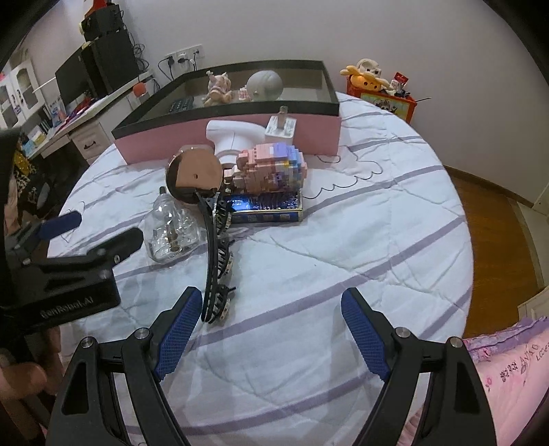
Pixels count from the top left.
Prompt: By how much does the camera's distance to point <226, 162> exceed its distance to the black hair clip near <214, 261>?
Response: 32 millimetres.

Prompt: By how much does the camera's distance to the toy box near <381, 97> exceed its distance to the white plug near <280, 130>?
Response: 550 millimetres.

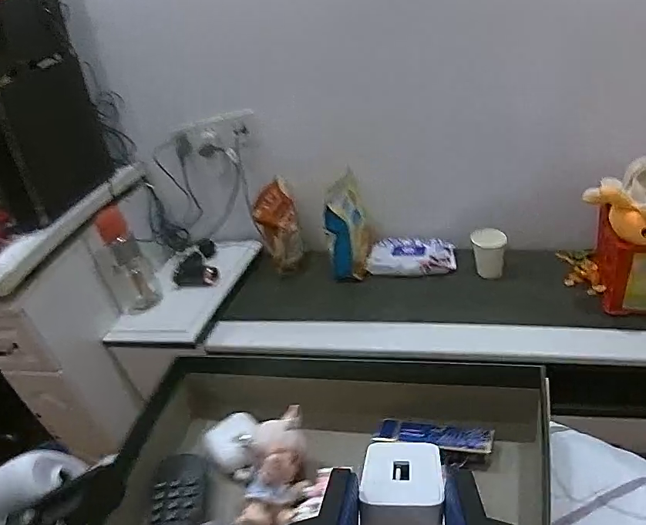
Prompt: By how much does the camera's distance to point <374, 274> exceed its distance to the box near <360, 372>?
Response: 763 millimetres.

Prompt: By how much does the camera's distance to point <385, 381> exceed its distance to point <614, 518>?
Response: 99 millimetres.

